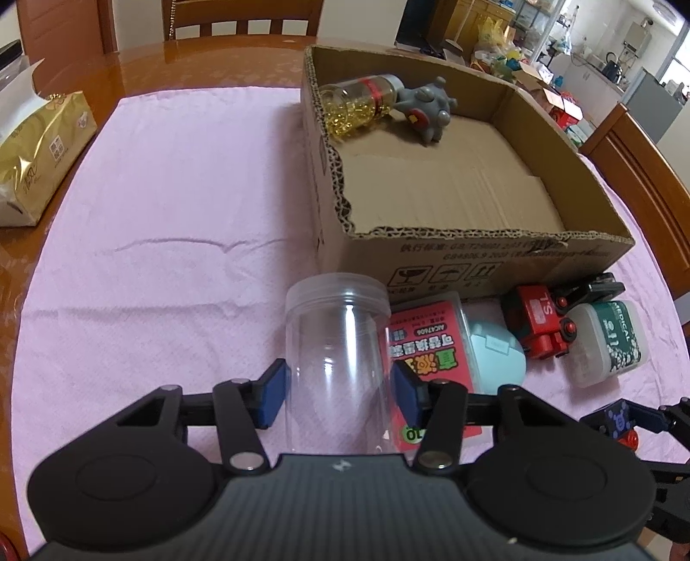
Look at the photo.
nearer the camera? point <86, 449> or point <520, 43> Point <86, 449> is the nearer one.
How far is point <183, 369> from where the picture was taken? The depth is 157 mm.
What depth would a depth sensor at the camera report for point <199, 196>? Approximately 214 mm.
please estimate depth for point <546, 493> Around 42 mm.
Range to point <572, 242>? 157 mm, roughly.
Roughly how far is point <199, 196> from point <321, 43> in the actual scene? About 402 mm apart.
